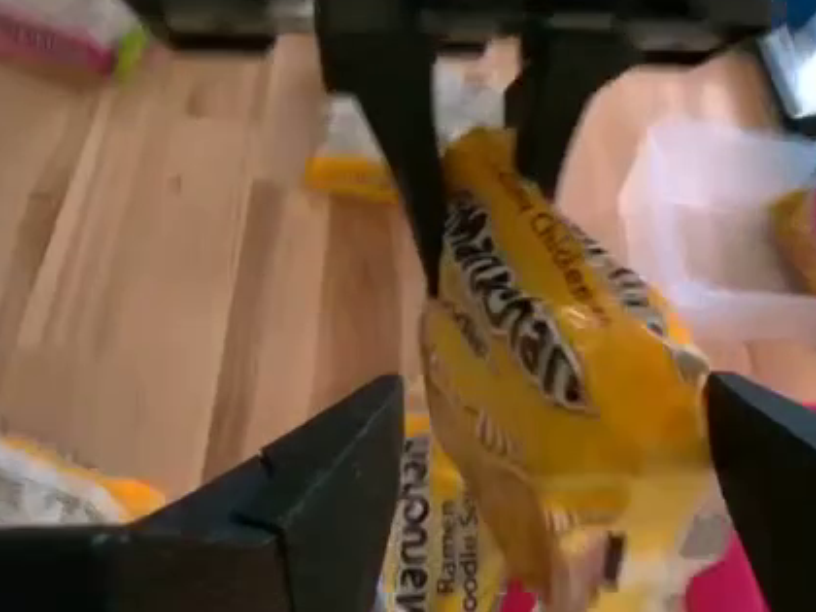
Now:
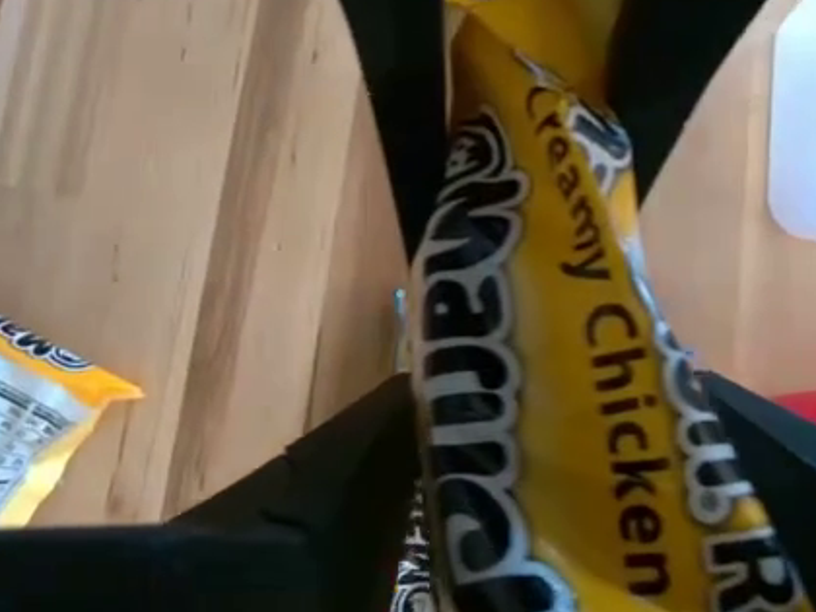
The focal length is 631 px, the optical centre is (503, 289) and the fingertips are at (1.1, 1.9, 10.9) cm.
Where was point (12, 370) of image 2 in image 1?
[65, 481]
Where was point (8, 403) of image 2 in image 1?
[63, 504]
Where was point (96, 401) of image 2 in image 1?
[130, 503]
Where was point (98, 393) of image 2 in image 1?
[132, 497]
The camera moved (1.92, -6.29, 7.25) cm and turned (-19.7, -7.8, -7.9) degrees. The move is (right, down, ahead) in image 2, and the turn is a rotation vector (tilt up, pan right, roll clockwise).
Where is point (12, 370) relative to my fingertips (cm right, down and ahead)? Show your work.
In image 1: (65, 481)
Lens distortion: small
Corrected for the turn = (65, 481) rotated by (19.7, 7.8, 7.9) degrees = (186, 203)
Shift in x = 186 − 12 = 174 px
Pixels from centre = 186 − 503 = -317 px
Depth = (focal length × move right − pixels from centre × move ahead) ÷ shift = (631 × 1.92 − (-317) × 7.25) ÷ 174 = (1211.52 − (-2298.25)) ÷ 174 = 3509.77 ÷ 174 = 20.2 cm
Right of the camera ≈ -16.0 cm
Down from the camera ≈ 2.6 cm
From the fingertips = (right, down, depth) − fingertips = (-16.0, 2.6, 20.2) − (1.1, 1.9, 10.9) = (-17.1, 0.7, 9.3) cm
Is that point where the fingertips would close? no
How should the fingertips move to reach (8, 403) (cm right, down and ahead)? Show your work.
In image 1: (63, 504)
Lens distortion: small
Corrected for the turn = (63, 504) rotated by (19.7, 7.8, 7.9) degrees = (186, 223)
Shift in y = 223 − 403 = -180 px
Pixels from centre = 223 − 289 = -66 px
Depth = (focal length × move down − pixels from centre × move ahead) ÷ shift = (631 × (-6.29) − (-66) × 7.25) ÷ (-180) = (-3968.99 − (-478.5)) ÷ (-180) = -3490.49 ÷ (-180) = 19.4 cm
Right of the camera ≈ -15.5 cm
Down from the camera ≈ 3.5 cm
From the fingertips = (right, down, depth) − fingertips = (-15.5, 3.5, 19.4) − (1.1, 1.9, 10.9) = (-16.6, 1.6, 8.5) cm
Is that point where the fingertips would close? no
